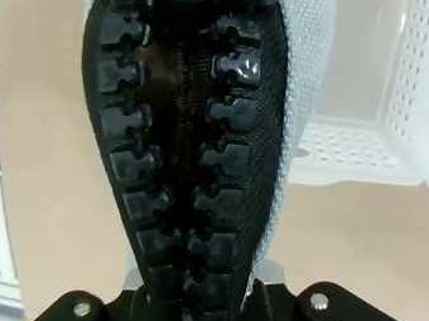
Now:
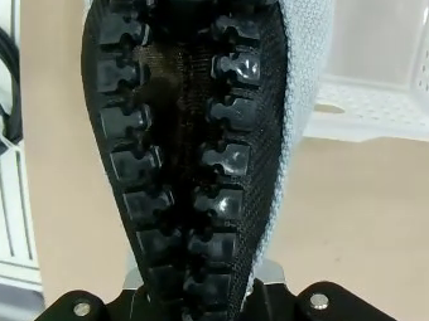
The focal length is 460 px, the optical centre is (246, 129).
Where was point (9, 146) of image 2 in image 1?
out of view
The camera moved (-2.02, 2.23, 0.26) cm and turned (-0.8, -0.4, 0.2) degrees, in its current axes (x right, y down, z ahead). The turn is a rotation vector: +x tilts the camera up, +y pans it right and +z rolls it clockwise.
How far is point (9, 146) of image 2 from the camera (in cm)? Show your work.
Same point in image 1: out of view, so can't triangulate
Estimated depth ~ 46.2 cm
